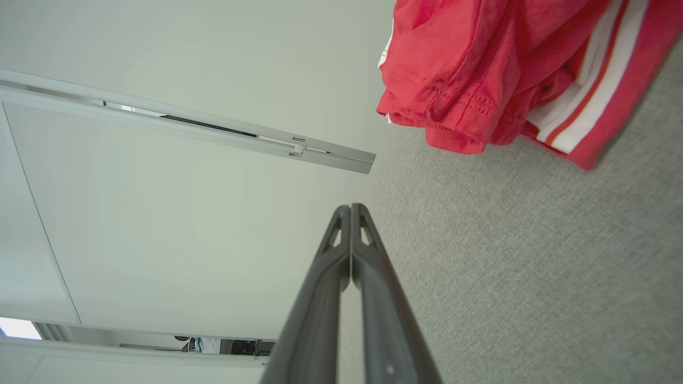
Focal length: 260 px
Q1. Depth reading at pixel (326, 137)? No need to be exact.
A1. Approximately 0.77 meters.

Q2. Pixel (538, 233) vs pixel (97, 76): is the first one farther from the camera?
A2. no

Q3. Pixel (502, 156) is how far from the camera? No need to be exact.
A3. Its depth is about 0.18 meters.

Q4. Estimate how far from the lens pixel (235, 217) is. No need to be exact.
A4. Somewhere near 0.90 meters.

